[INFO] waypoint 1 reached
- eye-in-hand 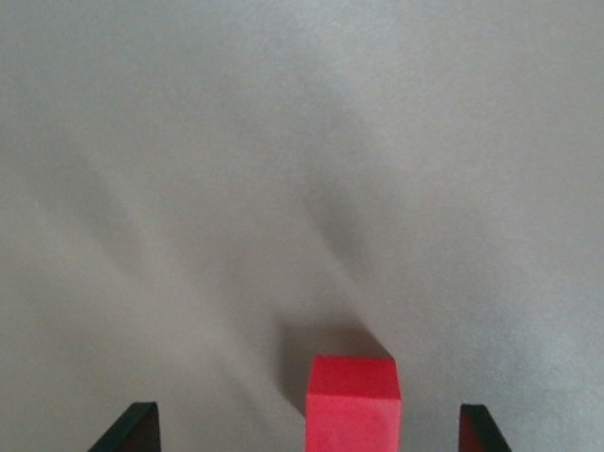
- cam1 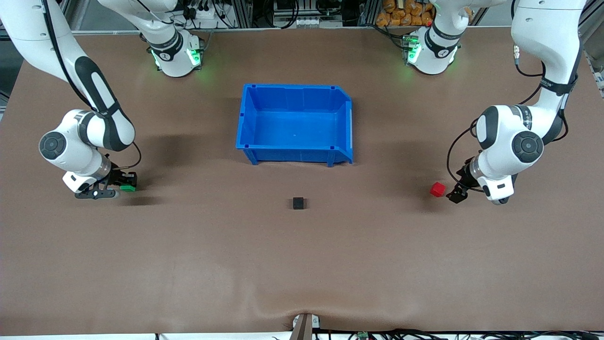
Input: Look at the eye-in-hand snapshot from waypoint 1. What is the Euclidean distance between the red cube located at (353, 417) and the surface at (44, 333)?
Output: I get 14.3 centimetres.
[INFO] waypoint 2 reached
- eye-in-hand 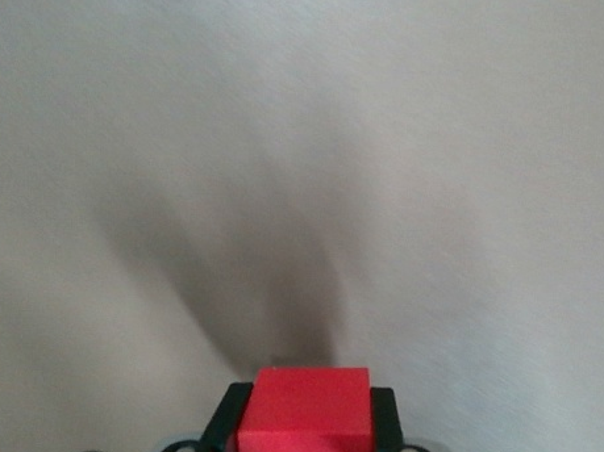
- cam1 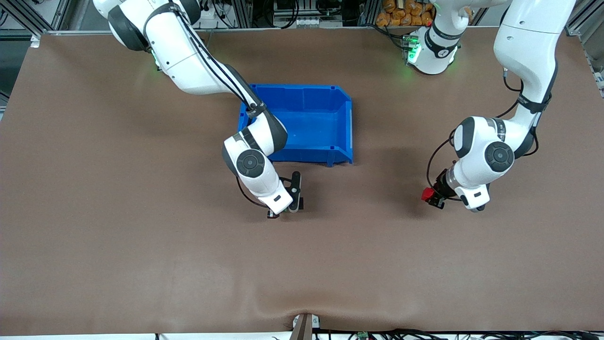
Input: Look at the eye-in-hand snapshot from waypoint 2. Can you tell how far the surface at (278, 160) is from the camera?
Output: It's roughly 17.9 centimetres from the lens.
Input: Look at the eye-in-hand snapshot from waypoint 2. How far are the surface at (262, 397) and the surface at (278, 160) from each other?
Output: Estimated: 8.0 centimetres.
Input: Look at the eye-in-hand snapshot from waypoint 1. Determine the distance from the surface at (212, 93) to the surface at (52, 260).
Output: The distance is about 9.8 centimetres.
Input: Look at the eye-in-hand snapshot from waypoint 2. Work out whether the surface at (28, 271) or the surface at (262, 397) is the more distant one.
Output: The farther one is the surface at (28, 271).
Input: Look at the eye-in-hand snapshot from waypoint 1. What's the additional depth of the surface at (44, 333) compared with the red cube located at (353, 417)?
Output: Approximately 6.0 centimetres.
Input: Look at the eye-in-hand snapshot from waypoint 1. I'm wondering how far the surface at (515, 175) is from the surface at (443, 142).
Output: The distance is about 3.1 centimetres.
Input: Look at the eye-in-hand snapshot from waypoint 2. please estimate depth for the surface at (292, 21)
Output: Looks like 16.9 centimetres.
